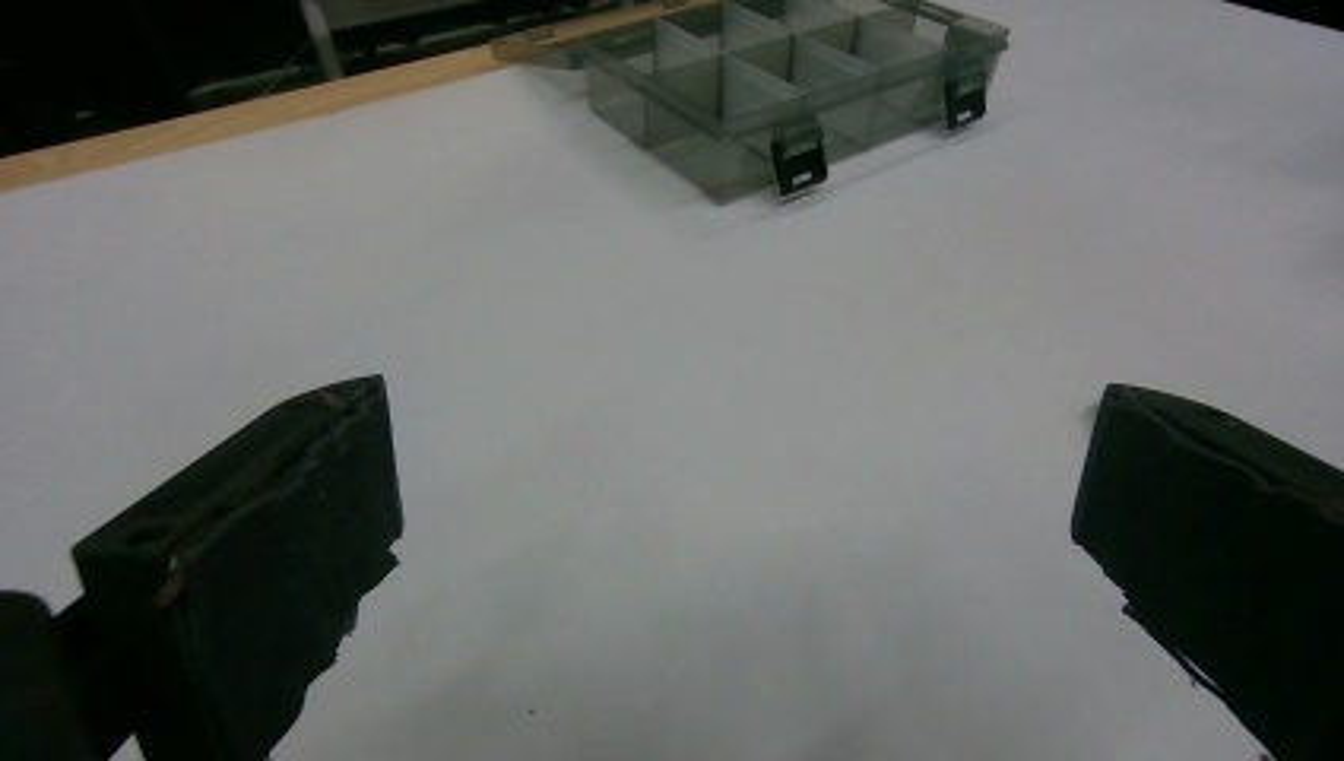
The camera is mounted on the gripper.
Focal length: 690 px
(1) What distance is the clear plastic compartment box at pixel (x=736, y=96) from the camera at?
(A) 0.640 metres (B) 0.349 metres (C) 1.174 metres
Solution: B
